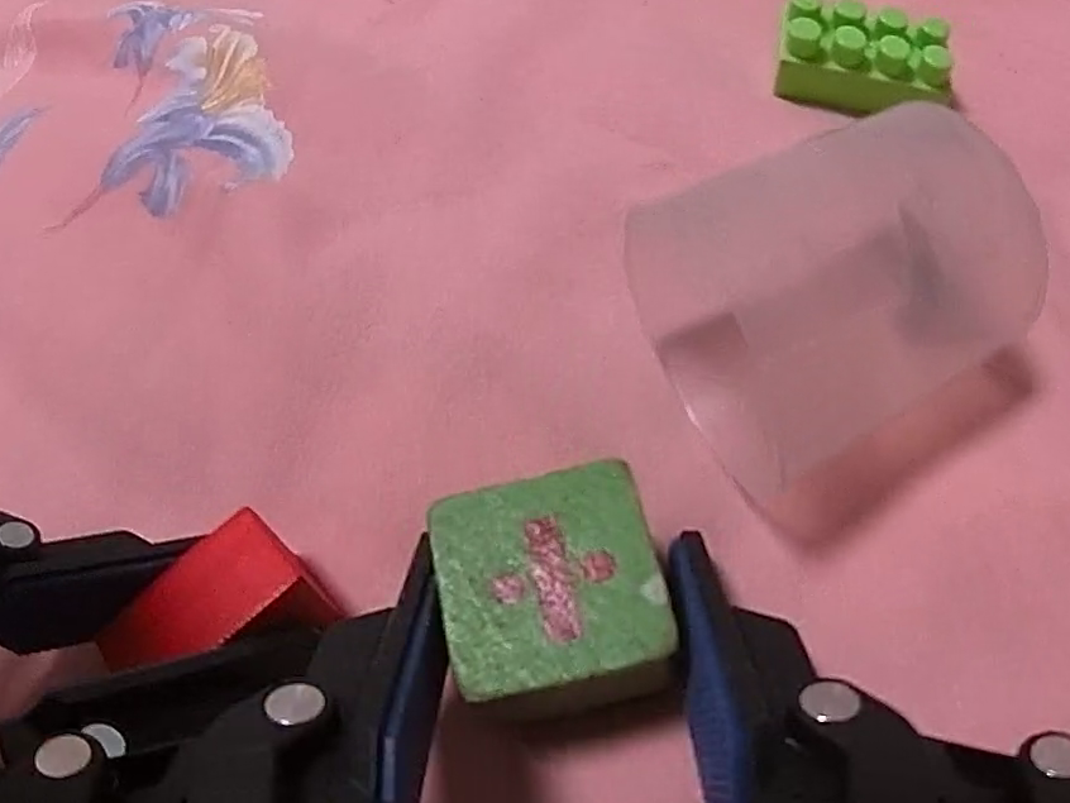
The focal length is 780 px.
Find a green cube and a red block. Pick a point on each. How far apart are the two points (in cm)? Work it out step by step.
Green cube: pixel (555, 606), depth ≈ 9.4 cm
Red block: pixel (239, 578), depth ≈ 11.4 cm
Difference across the image ≈ 5.1 cm
Depth difference = 11.4 − 9.4 = 2.0 cm
Total distance = √(difference across the image² + depth difference²) = √(5.1² + 2.0²) = 5.5 cm
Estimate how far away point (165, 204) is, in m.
0.179
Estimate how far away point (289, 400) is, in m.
0.145
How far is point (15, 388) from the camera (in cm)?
15.7
